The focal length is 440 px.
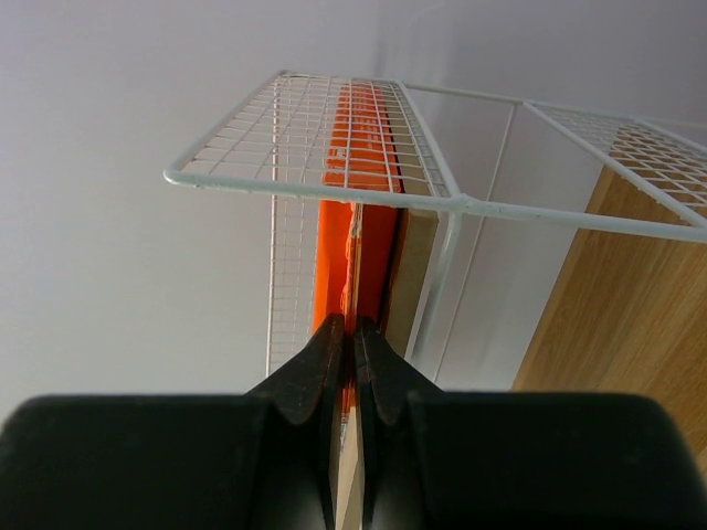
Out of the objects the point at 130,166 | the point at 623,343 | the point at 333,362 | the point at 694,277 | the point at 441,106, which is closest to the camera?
the point at 333,362

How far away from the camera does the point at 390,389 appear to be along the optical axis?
0.270 ft

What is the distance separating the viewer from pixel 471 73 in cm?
29.0

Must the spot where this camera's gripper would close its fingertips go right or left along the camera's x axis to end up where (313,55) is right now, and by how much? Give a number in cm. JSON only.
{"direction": "left", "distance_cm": 2.2}

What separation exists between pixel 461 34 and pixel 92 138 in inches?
10.67

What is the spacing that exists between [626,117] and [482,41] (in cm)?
11.0

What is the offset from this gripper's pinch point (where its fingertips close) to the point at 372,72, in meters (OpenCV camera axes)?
(0.017, -0.147, 0.142)

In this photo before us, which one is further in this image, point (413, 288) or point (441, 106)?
point (441, 106)

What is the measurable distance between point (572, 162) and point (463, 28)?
0.124 metres

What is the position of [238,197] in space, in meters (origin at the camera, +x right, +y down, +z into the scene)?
(-0.088, -0.052, 0.340)

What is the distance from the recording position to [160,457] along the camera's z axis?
0.101 ft

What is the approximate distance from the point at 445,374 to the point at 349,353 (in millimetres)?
323

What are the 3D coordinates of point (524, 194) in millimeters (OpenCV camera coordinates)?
(132, -52, 330)

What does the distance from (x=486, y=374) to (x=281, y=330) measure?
0.202 m

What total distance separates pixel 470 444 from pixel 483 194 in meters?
0.323

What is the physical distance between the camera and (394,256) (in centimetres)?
13.8

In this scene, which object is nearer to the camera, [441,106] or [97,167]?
[441,106]

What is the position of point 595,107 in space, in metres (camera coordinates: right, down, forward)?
(0.168, -0.107, 0.296)

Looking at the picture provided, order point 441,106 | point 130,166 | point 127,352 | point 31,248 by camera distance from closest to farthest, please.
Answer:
1. point 441,106
2. point 130,166
3. point 31,248
4. point 127,352

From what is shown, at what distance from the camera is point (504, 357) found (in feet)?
1.339

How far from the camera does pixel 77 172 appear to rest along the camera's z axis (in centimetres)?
33.1

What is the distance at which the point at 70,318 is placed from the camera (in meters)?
0.403

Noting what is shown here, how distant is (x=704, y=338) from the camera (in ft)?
0.676

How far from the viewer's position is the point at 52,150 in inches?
12.71

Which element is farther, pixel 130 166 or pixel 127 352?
pixel 127 352

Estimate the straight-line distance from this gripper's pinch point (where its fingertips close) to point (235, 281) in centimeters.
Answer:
25.0

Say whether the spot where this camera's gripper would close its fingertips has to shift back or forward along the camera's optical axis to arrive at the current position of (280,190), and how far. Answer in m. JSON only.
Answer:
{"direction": "back", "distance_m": 0.031}
